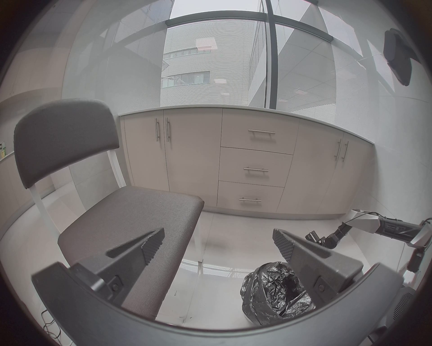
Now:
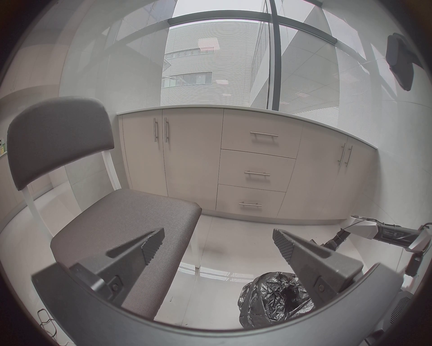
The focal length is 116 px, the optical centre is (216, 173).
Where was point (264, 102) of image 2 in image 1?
[261, 101]
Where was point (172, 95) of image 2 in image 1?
[171, 95]
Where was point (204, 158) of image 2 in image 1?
[205, 156]
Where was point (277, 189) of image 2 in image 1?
[275, 185]
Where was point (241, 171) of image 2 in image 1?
[241, 168]
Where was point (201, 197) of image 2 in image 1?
[203, 194]
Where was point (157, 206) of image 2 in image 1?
[162, 200]
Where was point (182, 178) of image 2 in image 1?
[184, 176]
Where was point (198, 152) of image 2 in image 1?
[199, 150]
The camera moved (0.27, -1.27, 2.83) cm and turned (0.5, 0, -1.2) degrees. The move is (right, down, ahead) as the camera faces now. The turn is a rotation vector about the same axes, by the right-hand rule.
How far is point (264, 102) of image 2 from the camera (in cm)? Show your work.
In image 1: (261, 101)
Lens distortion: too large to triangulate
Depth by eye ≈ 93.2 cm
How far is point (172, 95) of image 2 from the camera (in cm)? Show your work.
In image 1: (171, 95)
Lens distortion: too large to triangulate
Depth by eye ≈ 102.6 cm
